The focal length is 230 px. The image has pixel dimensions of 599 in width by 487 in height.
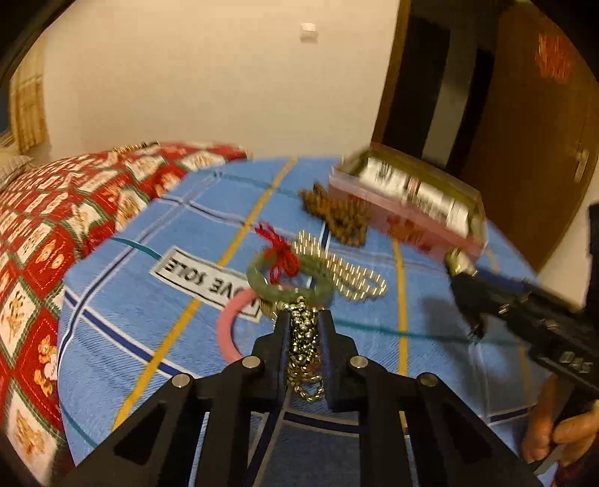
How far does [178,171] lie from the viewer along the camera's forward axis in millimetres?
318

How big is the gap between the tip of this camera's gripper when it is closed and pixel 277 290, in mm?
29

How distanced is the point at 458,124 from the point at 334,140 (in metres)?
2.31

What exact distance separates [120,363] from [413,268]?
0.26 m

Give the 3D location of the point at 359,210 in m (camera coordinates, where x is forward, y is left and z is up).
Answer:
(0.227, -0.059, 0.048)

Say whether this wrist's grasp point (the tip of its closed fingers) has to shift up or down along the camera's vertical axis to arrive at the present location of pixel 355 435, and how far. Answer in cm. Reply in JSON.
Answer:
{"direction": "down", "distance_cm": 6.6}

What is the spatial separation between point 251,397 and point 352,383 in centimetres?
3.5

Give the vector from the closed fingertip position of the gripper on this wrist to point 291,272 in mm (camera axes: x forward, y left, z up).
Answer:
(38, 8, 24)

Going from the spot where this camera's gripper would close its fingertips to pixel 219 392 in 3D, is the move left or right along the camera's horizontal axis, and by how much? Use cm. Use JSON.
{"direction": "left", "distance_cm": 2.5}

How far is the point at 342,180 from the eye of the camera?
0.24m

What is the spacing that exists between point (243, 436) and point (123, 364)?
10.8 cm

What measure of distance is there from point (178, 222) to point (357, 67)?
4.018 feet

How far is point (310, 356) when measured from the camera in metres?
0.11

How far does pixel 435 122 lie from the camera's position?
216.1 centimetres

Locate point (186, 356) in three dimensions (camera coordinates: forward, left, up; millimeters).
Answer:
(120, 71, -60)

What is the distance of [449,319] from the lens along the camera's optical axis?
169 mm

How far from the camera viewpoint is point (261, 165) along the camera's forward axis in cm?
30.5

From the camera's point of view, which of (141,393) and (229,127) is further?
(229,127)

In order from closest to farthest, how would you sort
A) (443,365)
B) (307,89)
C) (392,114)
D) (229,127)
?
(443,365), (307,89), (229,127), (392,114)

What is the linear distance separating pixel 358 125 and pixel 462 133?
2244 millimetres

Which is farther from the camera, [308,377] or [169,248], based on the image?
[169,248]

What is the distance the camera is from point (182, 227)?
0.20 m

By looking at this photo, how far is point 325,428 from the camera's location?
10.3 centimetres

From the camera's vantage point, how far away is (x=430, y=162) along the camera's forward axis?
101.94 inches

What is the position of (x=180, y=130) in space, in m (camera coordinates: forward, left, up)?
(1.145, 0.764, 0.806)

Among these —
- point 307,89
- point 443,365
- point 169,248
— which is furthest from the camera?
point 307,89

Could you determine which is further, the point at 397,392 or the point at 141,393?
the point at 141,393
